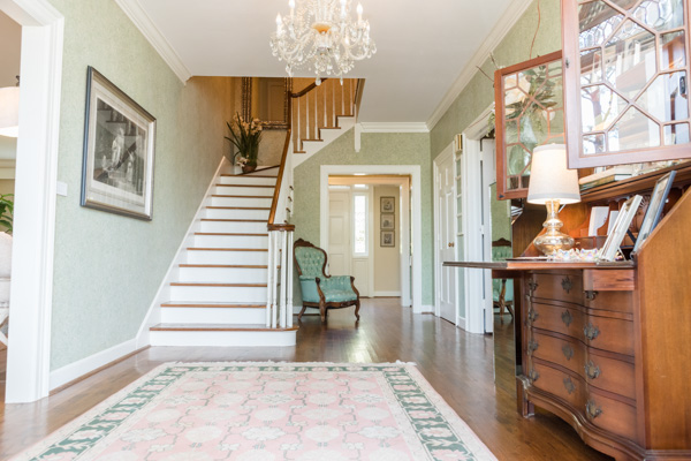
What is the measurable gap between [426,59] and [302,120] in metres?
2.76

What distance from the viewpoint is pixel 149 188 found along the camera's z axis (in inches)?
156

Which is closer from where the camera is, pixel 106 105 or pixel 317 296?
pixel 106 105

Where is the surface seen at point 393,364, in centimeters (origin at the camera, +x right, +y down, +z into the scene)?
(34, 95, 319)

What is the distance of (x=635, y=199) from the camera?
1644 millimetres

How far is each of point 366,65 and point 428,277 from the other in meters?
3.25

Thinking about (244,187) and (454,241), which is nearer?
(454,241)

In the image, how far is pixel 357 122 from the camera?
6.51m

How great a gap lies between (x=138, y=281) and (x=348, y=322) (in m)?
2.65

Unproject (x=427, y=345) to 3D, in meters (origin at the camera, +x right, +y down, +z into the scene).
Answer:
(0.73, 1.02, 3.98)

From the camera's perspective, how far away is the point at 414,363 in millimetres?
3217

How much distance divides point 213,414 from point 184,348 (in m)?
1.87

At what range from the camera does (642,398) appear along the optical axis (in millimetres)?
1413

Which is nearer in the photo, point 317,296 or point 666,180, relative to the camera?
point 666,180

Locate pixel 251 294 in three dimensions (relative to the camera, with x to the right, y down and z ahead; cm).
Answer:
(-96, 65, 457)

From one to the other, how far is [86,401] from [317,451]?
1.44m

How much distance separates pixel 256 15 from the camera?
3611mm

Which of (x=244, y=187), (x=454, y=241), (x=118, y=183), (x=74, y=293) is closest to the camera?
(x=74, y=293)

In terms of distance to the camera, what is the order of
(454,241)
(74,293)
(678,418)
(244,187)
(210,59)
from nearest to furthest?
1. (678,418)
2. (74,293)
3. (210,59)
4. (454,241)
5. (244,187)

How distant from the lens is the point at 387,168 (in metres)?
6.66

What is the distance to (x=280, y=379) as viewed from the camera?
9.20 feet

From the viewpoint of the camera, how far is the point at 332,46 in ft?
10.1

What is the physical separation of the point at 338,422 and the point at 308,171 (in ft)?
16.0
